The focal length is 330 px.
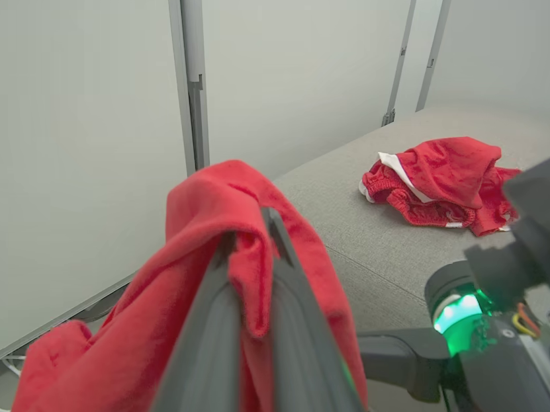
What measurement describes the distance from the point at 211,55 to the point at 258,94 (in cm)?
18.9

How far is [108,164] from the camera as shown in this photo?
62.6 centimetres

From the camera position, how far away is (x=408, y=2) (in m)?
1.271

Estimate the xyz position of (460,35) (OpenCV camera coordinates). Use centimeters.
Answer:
(73.5, -67.7, 126.3)

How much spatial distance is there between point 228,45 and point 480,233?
2.050ft

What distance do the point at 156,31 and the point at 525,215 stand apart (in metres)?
0.678

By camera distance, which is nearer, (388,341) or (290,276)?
(290,276)

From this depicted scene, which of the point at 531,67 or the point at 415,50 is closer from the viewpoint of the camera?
the point at 531,67

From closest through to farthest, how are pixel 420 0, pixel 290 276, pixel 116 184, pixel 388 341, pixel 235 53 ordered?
pixel 290 276 → pixel 388 341 → pixel 116 184 → pixel 235 53 → pixel 420 0

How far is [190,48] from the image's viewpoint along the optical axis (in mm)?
665

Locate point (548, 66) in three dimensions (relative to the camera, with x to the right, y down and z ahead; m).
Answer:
(0.939, -0.479, 1.091)

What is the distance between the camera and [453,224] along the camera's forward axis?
45.3 cm

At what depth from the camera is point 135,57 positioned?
0.584m

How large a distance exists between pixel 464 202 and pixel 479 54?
44.15 inches

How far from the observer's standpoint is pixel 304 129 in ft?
3.582

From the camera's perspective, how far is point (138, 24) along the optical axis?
22.21 inches

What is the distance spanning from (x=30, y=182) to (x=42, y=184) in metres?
0.018

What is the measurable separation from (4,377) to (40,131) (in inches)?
19.88

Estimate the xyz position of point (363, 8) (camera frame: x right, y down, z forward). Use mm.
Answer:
(296, -659, 1060)

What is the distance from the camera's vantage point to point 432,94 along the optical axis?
143.6 centimetres

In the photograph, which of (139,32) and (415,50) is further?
(415,50)

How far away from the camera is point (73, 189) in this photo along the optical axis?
0.592m

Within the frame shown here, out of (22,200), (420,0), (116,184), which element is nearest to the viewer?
(22,200)
